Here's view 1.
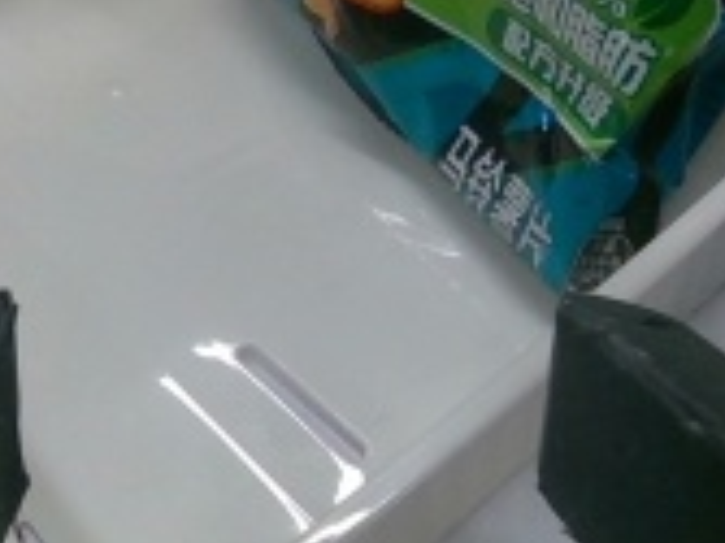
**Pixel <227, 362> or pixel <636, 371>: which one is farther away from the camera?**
Looks like pixel <227, 362>.

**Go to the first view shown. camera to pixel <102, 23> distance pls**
Looks like 0.281 meters.

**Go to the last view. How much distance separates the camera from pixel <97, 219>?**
The camera is 0.223 meters from pixel <97, 219>.

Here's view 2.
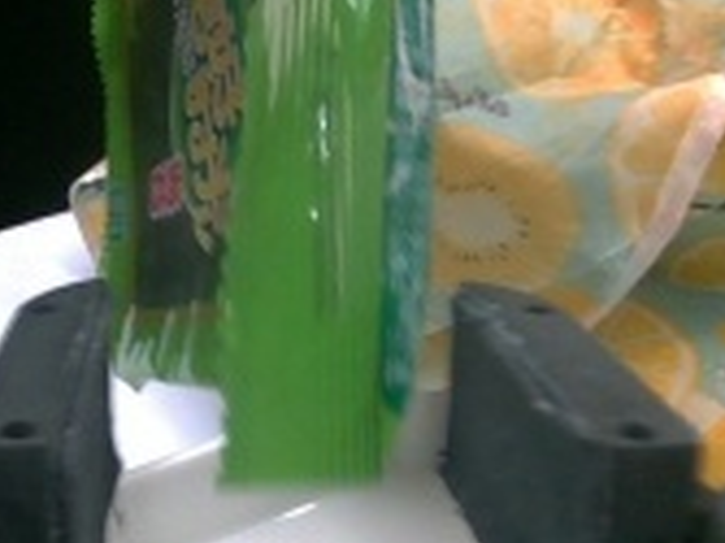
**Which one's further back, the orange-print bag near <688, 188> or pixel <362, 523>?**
pixel <362, 523>

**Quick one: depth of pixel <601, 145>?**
Estimated at 0.236 meters.

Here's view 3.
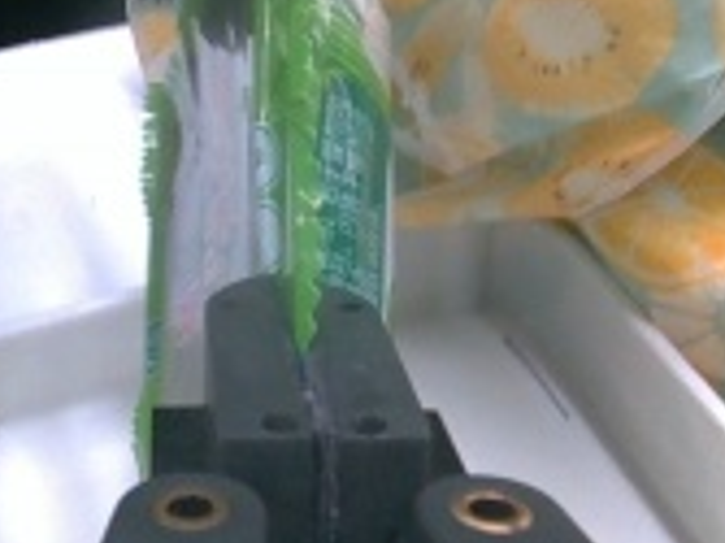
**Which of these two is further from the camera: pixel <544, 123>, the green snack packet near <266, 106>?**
Pixel <544, 123> is more distant.

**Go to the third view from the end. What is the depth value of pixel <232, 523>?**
About 0.167 meters from the camera.

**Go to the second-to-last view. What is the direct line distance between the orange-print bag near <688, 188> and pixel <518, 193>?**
Best guess: 0.037 meters.

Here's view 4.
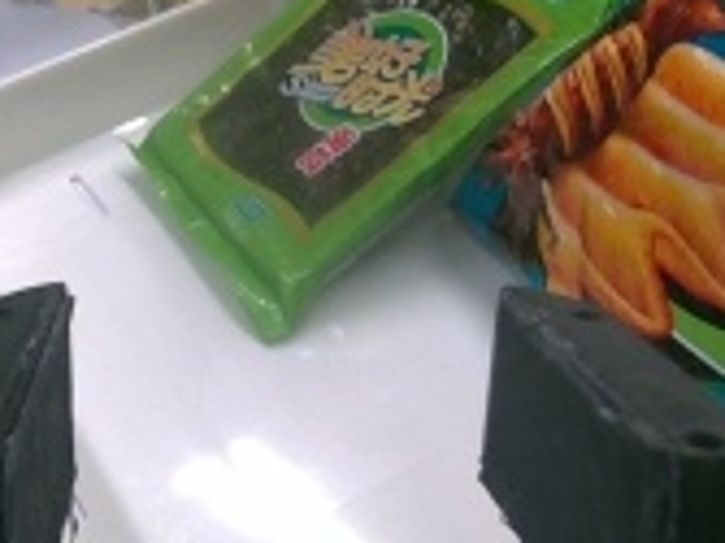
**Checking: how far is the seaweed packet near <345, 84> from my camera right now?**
The camera is 0.309 meters from the seaweed packet near <345, 84>.

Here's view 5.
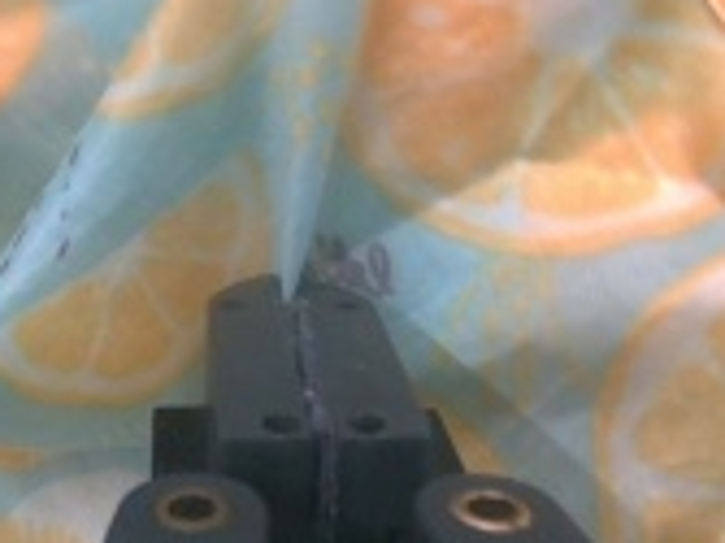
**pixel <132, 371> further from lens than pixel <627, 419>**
yes

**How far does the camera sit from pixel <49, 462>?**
The depth is 0.163 meters.

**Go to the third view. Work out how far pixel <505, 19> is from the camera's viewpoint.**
0.233 meters.

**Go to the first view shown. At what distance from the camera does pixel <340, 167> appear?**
About 0.225 meters from the camera.

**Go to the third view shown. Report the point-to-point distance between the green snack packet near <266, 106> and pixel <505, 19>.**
Somewhere around 0.118 meters.

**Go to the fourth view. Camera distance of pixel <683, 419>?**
The depth is 0.079 meters.

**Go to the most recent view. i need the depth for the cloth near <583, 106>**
Maybe 0.150 meters.

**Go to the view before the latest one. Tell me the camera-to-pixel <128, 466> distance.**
Its depth is about 0.237 meters.

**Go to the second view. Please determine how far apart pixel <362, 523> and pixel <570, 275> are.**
Looks like 0.107 meters.

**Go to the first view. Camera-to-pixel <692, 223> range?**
Pixel <692, 223> sits about 0.156 meters away.

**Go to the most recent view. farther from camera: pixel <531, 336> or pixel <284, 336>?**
Pixel <531, 336> is farther.

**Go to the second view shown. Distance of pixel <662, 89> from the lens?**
Close to 0.237 meters.

